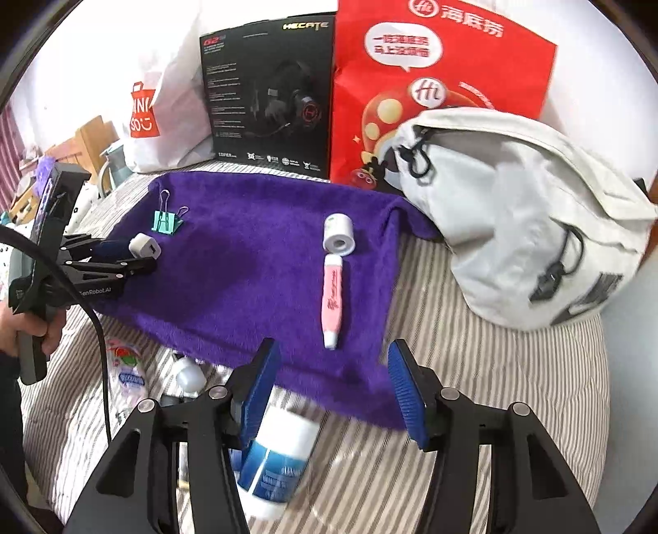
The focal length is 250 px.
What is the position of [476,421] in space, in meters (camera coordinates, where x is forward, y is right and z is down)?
(0.058, 0.042, 0.042)

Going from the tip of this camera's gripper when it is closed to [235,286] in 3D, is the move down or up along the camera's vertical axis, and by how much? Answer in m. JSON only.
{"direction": "up", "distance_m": 0.031}

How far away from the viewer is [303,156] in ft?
1.053

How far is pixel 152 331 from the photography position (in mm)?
159

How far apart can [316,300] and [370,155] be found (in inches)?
6.99

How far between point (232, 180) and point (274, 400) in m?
0.257

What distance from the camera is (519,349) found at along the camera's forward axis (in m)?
0.196

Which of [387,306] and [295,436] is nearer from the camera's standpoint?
[295,436]

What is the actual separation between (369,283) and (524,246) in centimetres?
13.6

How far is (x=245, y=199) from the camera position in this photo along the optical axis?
0.289 meters

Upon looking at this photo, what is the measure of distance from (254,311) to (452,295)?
18.7 cm

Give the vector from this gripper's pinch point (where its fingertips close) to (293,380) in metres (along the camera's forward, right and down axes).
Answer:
(0.015, -0.026, 0.025)

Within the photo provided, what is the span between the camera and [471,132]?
142mm

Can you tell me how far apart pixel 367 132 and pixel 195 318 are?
258mm

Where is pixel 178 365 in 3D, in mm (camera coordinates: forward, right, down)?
(156, -117, 64)

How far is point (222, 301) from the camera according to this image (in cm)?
21.2

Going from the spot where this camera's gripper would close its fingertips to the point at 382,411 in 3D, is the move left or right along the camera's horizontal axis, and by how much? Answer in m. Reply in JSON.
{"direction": "right", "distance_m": 0.031}

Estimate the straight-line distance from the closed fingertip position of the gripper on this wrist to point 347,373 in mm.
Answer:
56

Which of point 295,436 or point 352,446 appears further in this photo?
point 352,446

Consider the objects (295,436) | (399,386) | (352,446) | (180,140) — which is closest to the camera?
(399,386)

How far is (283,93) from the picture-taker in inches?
9.88

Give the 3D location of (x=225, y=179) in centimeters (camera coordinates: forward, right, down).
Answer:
(28.3, -13.8, -12.8)

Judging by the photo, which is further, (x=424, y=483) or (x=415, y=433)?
(x=424, y=483)

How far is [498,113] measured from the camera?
117 millimetres

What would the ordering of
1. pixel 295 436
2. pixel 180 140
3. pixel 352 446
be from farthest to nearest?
pixel 180 140, pixel 352 446, pixel 295 436

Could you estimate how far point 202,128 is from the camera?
12.58 inches

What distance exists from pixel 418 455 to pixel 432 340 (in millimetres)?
98
